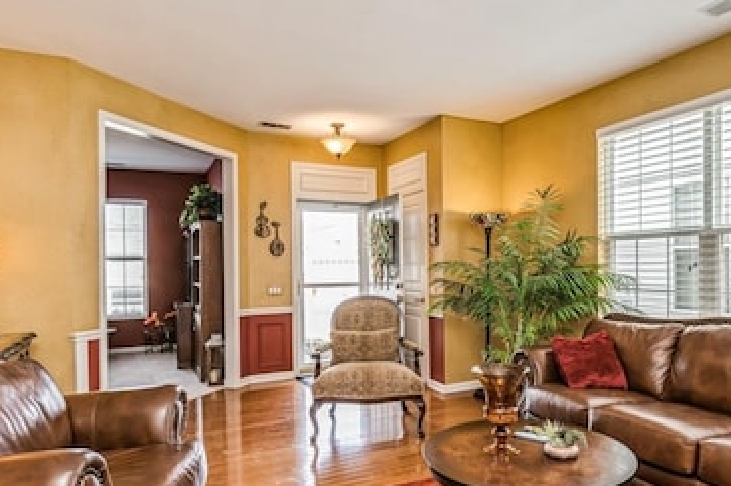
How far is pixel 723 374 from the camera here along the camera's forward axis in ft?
9.28

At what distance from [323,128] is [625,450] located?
4586 mm

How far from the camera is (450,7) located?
3237 mm

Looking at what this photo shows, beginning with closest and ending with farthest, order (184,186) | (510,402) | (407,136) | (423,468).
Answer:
(510,402) < (423,468) < (407,136) < (184,186)

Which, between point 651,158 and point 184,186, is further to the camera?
point 184,186

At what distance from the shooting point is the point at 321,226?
661cm

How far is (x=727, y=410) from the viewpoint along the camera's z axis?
275 centimetres

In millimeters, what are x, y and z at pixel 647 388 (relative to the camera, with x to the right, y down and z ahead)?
(1839, 945, 3249)

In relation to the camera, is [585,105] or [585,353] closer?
[585,353]

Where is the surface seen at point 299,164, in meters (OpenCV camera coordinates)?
(-0.72, -0.88, 6.40)

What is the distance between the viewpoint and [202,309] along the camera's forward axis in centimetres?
628

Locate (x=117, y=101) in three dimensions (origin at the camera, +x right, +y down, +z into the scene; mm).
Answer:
(-1930, -1096, 4601)

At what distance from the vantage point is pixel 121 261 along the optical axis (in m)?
8.64

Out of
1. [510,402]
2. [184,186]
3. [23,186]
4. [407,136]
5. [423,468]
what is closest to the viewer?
[510,402]

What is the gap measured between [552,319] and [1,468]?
3.72m

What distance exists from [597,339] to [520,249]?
1.57 m

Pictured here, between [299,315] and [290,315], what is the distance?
0.36ft

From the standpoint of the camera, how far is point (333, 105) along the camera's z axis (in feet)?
17.1

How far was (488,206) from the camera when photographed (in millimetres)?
5571

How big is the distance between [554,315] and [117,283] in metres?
6.84

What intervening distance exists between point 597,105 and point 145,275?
275 inches

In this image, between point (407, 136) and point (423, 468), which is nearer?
point (423, 468)

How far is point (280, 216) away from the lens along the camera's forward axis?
627cm
